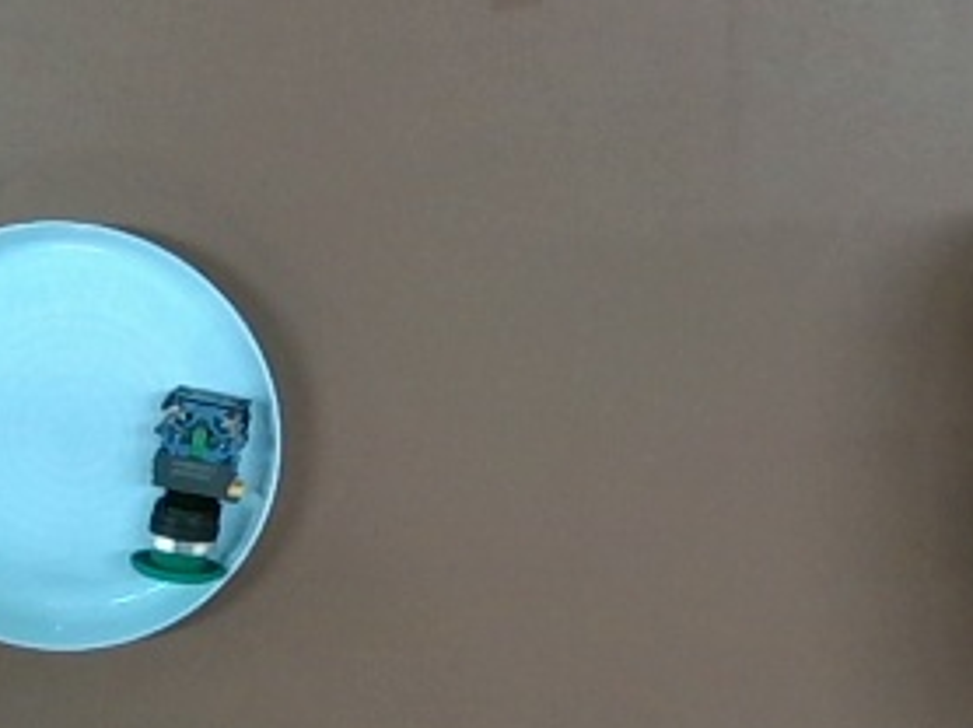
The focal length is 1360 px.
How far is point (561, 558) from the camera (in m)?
0.61
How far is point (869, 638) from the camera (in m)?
0.62
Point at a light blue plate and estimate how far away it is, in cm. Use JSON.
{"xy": [12, 372], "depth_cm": 58.4}
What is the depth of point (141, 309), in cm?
58.3
